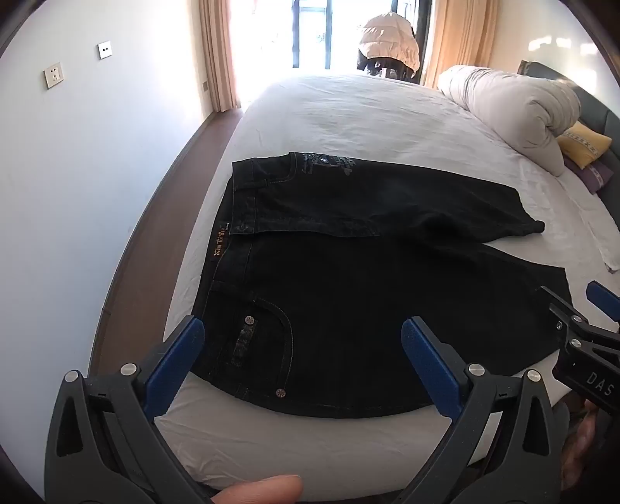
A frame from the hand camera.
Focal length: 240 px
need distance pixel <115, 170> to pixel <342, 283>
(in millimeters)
Somewhere around 1231 millimeters.
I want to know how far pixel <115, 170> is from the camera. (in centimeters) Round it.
Depth: 88 centimeters.
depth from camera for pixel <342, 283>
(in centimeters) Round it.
It's 30 centimeters away.
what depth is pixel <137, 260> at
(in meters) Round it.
Approximately 1.09 meters.
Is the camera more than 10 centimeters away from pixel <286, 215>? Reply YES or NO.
YES.
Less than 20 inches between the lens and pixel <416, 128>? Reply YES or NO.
NO.
